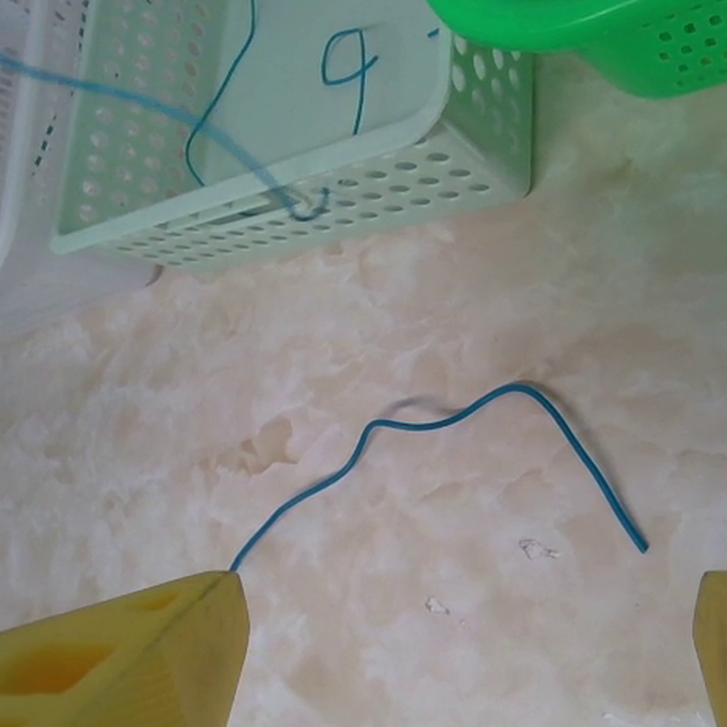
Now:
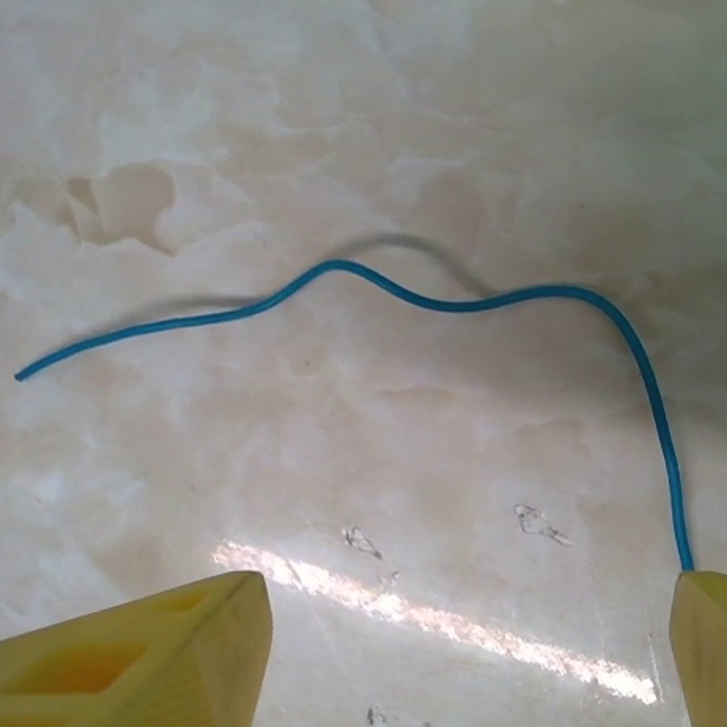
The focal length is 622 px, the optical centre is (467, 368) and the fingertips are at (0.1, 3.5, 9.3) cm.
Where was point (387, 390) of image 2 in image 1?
[425, 495]
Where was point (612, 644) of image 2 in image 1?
[615, 621]
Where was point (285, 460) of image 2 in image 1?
[380, 566]
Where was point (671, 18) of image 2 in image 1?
[508, 221]
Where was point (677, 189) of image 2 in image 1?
[543, 305]
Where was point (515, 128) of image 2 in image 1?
[449, 313]
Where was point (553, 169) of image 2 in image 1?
[474, 326]
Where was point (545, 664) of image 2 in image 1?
[575, 655]
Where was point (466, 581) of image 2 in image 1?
[506, 609]
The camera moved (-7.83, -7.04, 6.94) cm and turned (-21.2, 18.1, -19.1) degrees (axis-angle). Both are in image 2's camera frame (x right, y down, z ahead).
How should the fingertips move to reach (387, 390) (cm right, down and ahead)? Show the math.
In image 1: (425, 495)
Lens distortion: small
With the camera's turn undone = (425, 495) rotated by (21.2, -18.1, 19.1) degrees = (214, 207)
Shift in y = 207 - 390 = -183 px
Pixels from centre = 207 - 368 = -161 px
Depth = (focal length * move down - pixels from centre * move ahead) / shift = (622 * (-7.04) - (-161) * 6.94) / (-183) = (-4378.88 - (-1117.34)) / (-183) = -3261.54 / (-183) = 17.8 cm
Right of the camera = (x - centre x) * depth / focal length = (387 - 467) * 17.8 / 622 = -2.3 cm
Down from the camera = (y - centre y) * depth / focal length = (390 - 368) * 17.8 / 622 = 0.6 cm
Offset = (right, down, depth) - fingertips = (-2.3, 0.6, 17.8) - (0.1, 3.5, 9.3) = (-2.4, -2.9, 8.5) cm
Is that point where the fingertips would close? no
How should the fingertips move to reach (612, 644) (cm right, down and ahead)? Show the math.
In image 1: (615, 621)
Lens distortion: small
With the camera's turn undone = (615, 621) rotated by (21.2, -18.1, 19.1) degrees = (367, 379)
Shift in y = 379 - 644 = -265 px
Pixels from centre = 379 - 368 = 11 px
Depth = (focal length * move down - pixels from centre * move ahead) / shift = (622 * (-7.04) - 11 * 6.94) / (-265) = (-4378.88 - 76.34) / (-265) = -4455.22 / (-265) = 16.8 cm
Right of the camera = (x - centre x) * depth / focal length = (612 - 467) * 16.8 / 622 = 3.9 cm
Down from the camera = (y - centre y) * depth / focal length = (644 - 368) * 16.8 / 622 = 7.5 cm
Offset = (right, down, depth) - fingertips = (3.9, 7.5, 16.8) - (0.1, 3.5, 9.3) = (3.8, 4.0, 7.5) cm
Is that point where the fingertips would close? no
